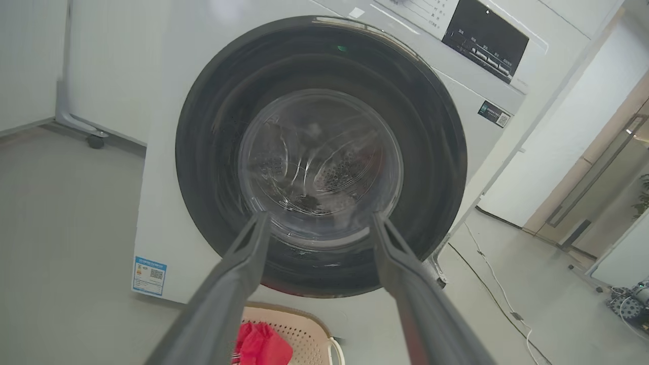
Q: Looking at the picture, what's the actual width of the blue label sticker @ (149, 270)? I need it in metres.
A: 0.067 m
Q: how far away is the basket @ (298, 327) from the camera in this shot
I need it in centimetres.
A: 55.7 cm
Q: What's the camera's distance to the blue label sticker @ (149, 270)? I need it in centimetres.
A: 52.2 cm
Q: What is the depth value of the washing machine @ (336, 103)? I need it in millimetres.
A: 408 mm
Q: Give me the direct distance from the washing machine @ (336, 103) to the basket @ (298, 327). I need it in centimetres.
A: 48.3 cm
